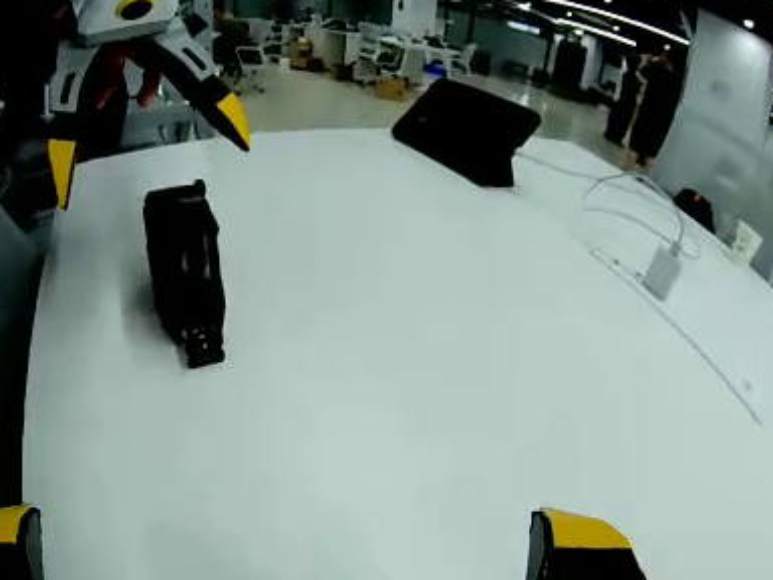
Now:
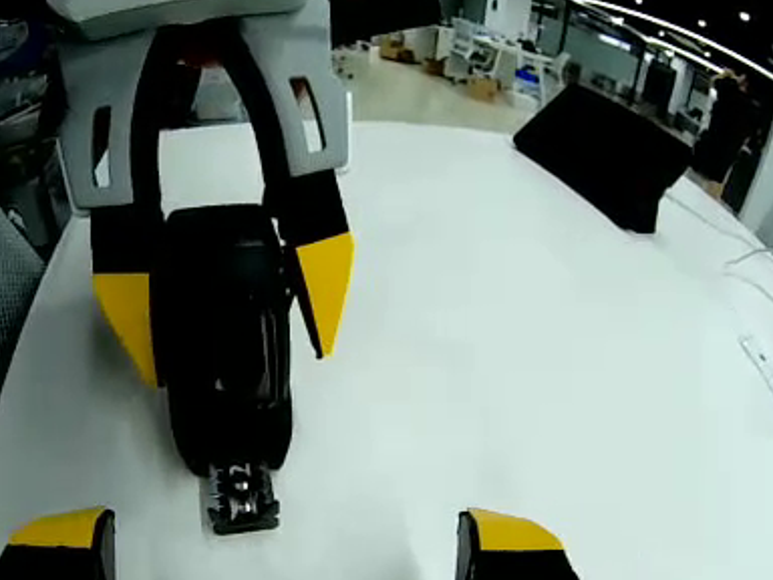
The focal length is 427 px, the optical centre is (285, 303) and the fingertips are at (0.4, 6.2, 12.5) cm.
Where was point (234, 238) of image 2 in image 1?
[178, 197]
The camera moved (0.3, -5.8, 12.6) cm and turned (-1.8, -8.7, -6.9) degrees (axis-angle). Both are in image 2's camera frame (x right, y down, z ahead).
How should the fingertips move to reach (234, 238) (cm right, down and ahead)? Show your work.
Match in image 1: (178, 197)
Lens distortion: too large to triangulate
Depth by eye ≈ 13.6 cm
Right of the camera = (x − centre x) × depth / focal length = (234 − 285) × 13.6 / 427 = -1.6 cm
Down from the camera = (y − centre y) × depth / focal length = (238 − 303) × 13.6 / 427 = -2.1 cm
From the fingertips = (right, down, depth) − fingertips = (-1.6, -2.1, 13.6) − (0.4, 6.2, 12.5) = (-2.0, -8.3, 1.1) cm
Between the fingers? no
